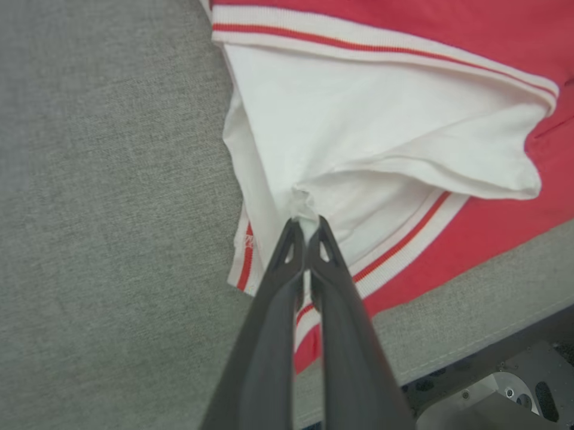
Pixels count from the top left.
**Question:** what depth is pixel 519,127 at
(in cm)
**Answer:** ~14.5cm

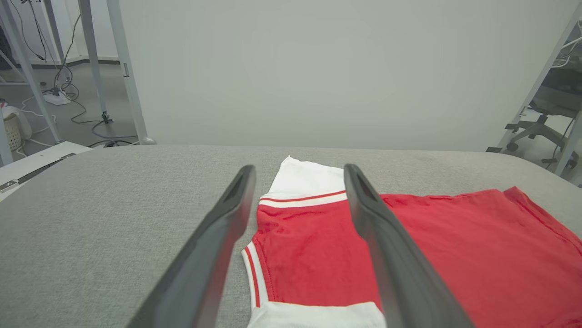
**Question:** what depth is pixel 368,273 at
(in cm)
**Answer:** ~20.8cm

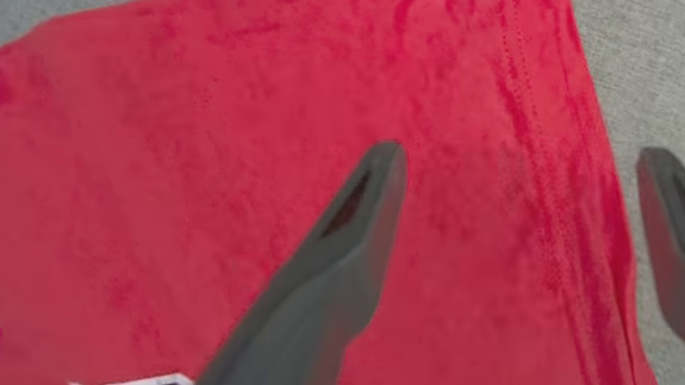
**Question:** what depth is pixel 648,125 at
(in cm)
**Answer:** ~16.4cm

